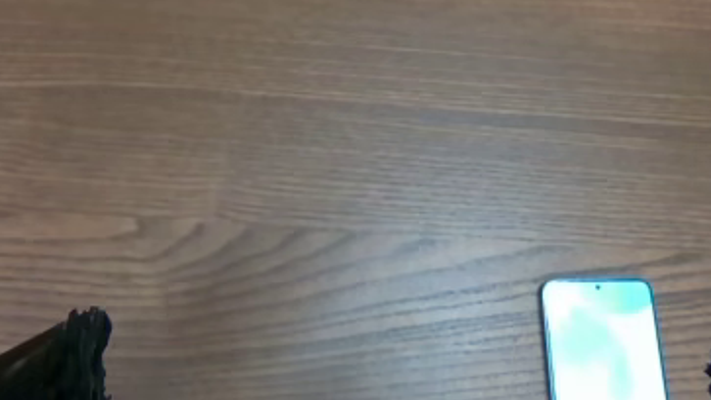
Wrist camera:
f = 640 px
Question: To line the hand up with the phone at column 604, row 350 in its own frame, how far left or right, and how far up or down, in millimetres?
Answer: It's 116 millimetres to the right and 227 millimetres down.

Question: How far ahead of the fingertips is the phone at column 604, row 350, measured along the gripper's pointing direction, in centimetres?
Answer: 23.1 centimetres in the pointing direction.

